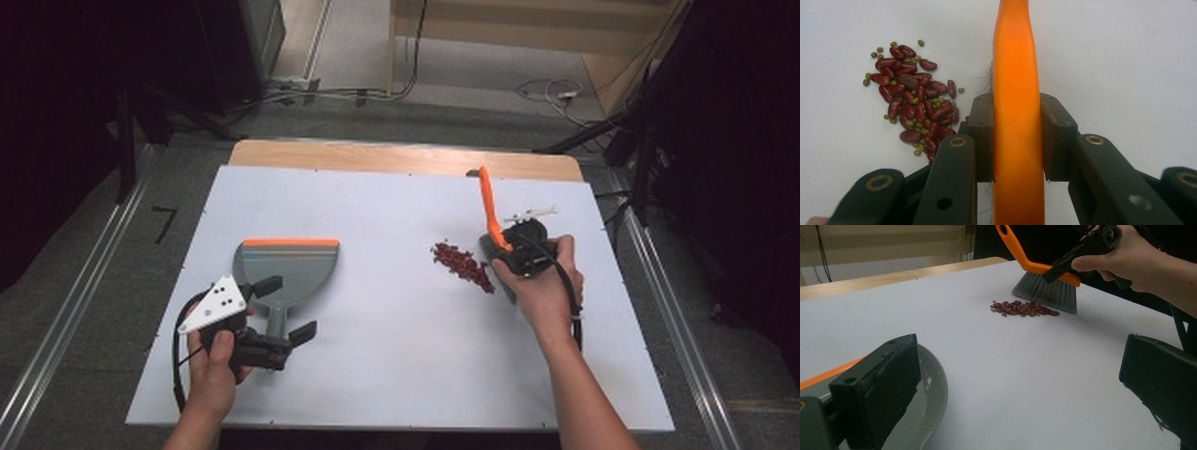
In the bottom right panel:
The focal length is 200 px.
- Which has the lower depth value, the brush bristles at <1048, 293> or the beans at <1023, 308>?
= beans
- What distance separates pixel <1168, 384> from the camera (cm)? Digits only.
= 6.8
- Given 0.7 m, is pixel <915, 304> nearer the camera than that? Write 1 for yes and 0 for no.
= 1
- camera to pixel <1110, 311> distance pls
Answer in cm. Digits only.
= 47.0
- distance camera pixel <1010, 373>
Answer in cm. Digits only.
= 25.8
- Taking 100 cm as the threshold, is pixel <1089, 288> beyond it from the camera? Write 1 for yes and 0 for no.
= 0
